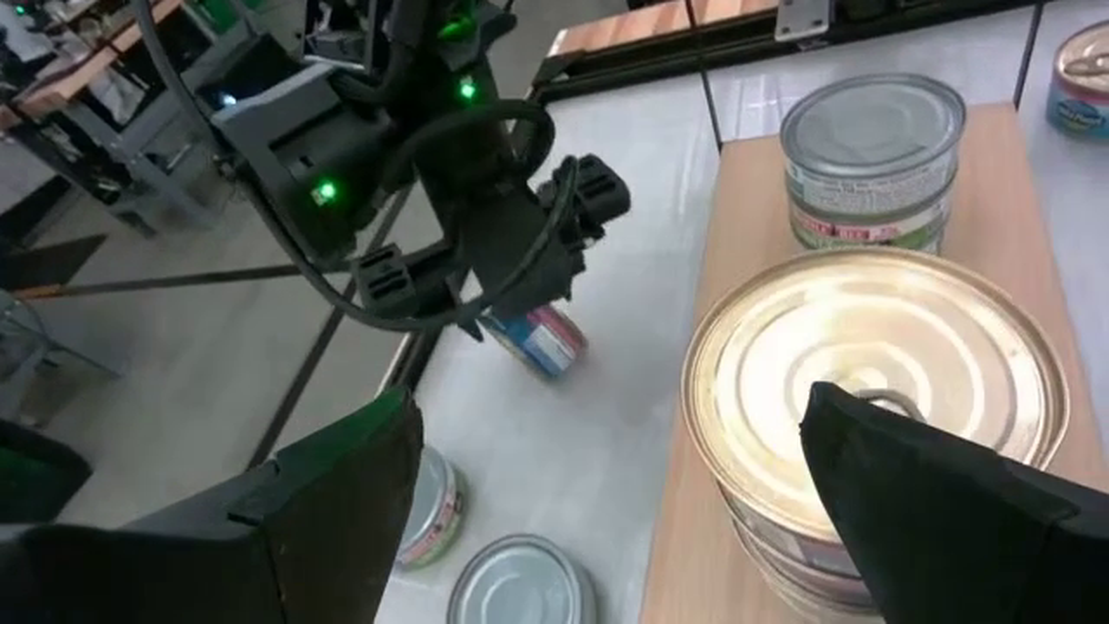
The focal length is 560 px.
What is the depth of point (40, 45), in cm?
299.4
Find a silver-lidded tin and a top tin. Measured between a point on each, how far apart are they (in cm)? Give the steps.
Silver-lidded tin: at (872, 130), depth ≈ 28.9 cm
Top tin: at (872, 319), depth ≈ 16.2 cm
Offset in the image plane ≈ 12.1 cm
Depth offset = 28.9 - 16.2 = 12.7 cm
Total distance = sqrt(offset in the image plane^2 + depth offset^2) = sqrt(12.1^2 + 12.7^2) = 17.5 cm
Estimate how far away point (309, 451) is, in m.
0.077
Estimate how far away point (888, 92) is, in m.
0.303
